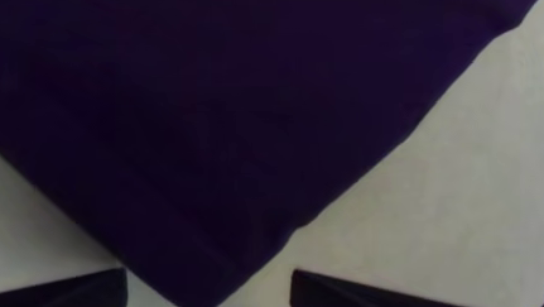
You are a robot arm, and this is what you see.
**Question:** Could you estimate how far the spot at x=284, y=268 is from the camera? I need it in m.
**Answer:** approx. 0.144 meters

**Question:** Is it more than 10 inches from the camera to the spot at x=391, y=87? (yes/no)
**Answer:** no

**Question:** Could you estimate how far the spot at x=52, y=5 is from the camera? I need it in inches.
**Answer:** approx. 3.8 inches

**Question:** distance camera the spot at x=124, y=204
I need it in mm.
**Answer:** approx. 115 millimeters

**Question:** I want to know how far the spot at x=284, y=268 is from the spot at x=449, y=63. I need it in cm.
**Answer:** approx. 9.6 centimeters

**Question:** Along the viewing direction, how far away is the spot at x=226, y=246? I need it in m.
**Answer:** approx. 0.131 meters

